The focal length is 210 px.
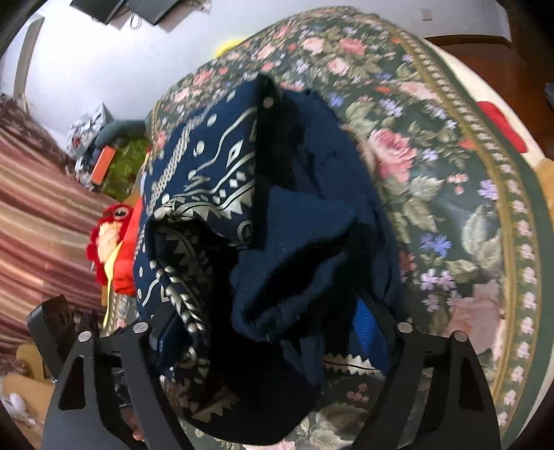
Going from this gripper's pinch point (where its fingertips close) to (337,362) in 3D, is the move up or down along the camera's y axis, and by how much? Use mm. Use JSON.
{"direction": "down", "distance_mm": 46}

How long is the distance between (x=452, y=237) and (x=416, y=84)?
0.214 m

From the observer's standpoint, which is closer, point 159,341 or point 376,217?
point 159,341

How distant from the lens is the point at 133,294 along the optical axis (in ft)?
1.197

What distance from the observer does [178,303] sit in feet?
0.278

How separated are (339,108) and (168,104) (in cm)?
51.3

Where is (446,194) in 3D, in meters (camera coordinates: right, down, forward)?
(0.129, -0.025, 0.116)

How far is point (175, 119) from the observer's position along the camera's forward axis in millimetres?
454

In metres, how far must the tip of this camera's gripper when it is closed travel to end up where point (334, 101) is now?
0.194

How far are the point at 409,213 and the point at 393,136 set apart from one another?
0.078 meters

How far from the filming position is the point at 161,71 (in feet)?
3.259

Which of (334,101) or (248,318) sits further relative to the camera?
(334,101)

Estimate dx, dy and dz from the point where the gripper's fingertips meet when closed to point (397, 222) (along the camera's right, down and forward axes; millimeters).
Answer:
(87, -41, 1)

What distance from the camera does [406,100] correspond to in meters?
0.161

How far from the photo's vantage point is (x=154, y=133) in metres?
0.484

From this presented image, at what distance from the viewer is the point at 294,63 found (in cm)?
27.6

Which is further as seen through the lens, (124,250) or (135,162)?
(135,162)

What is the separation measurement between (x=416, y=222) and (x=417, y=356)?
9.9 cm

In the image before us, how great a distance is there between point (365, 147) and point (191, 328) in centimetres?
18.2

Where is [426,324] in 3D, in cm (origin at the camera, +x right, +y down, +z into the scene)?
(9.7, 5.9, 9.7)

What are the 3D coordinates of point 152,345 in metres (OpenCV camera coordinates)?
(-0.045, 0.045, 0.064)

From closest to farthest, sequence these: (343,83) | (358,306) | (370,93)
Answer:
(358,306), (370,93), (343,83)

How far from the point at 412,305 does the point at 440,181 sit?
0.306ft

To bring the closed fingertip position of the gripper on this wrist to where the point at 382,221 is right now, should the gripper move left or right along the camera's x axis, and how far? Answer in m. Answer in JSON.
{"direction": "right", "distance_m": 0.071}

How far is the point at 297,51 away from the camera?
0.886ft

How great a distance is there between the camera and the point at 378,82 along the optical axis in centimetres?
19.0

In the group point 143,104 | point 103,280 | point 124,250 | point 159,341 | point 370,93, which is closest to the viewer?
point 159,341
